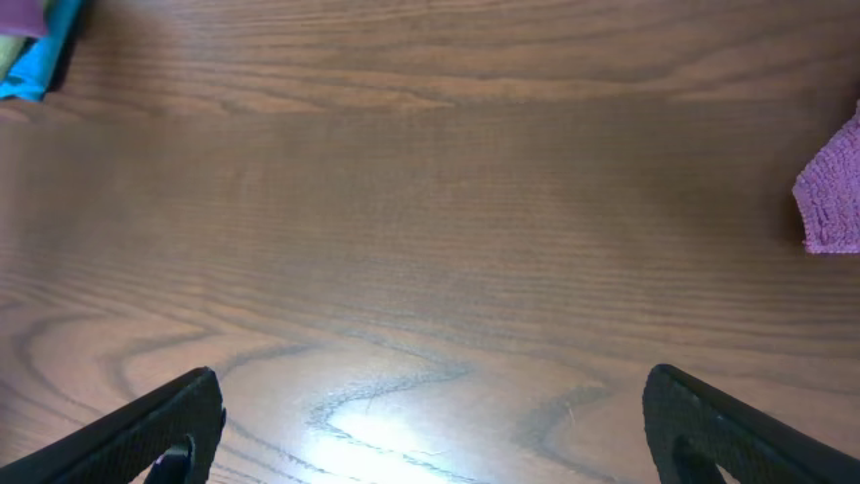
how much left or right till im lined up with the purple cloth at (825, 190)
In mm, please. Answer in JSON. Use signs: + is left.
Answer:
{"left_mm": -213}
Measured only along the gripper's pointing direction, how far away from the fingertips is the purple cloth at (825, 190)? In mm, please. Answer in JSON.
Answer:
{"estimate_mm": 151}
